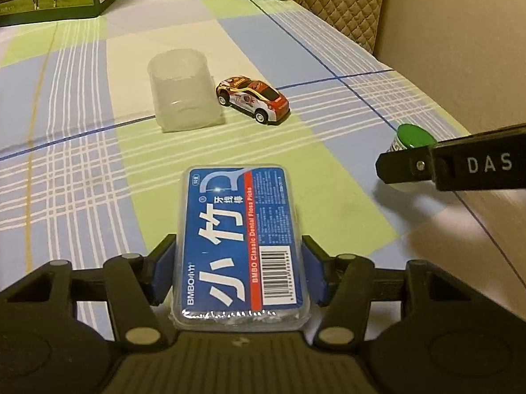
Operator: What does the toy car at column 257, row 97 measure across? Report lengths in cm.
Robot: Around 2.8 cm, I'd say.
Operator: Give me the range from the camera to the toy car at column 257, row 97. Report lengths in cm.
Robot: Depth: 26.2 cm.
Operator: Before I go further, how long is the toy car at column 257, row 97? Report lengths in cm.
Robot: About 6.4 cm.
